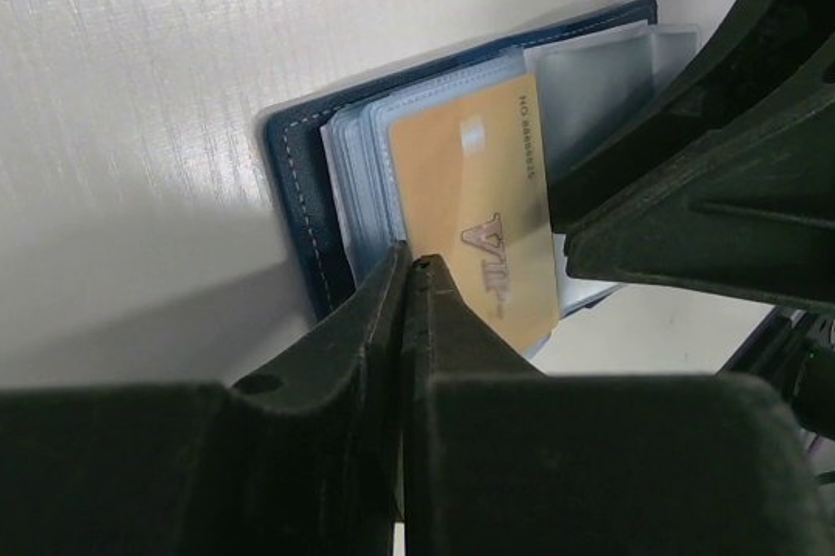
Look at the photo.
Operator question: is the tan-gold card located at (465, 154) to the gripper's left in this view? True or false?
false
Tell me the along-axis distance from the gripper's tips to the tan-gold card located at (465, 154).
0.028 m
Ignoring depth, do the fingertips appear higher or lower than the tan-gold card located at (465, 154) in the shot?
lower
